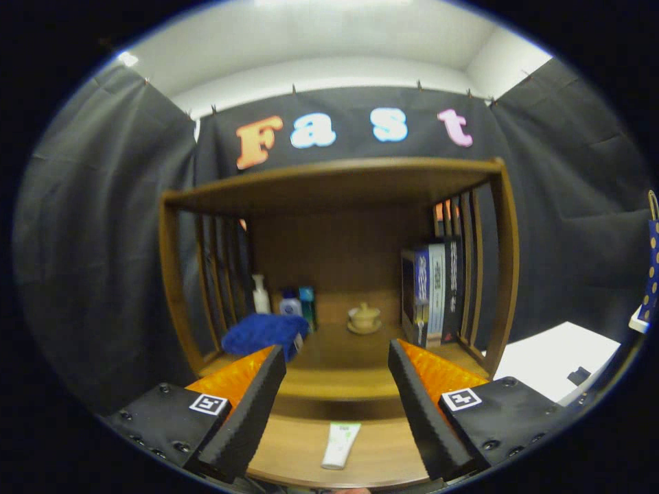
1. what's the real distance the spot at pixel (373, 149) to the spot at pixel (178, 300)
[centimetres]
121.5 cm
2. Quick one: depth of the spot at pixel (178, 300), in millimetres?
348 mm
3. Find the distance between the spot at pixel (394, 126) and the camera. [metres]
1.118 m
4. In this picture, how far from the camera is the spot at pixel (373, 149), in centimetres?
114.5 cm
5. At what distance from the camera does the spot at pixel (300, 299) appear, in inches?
25.7 in
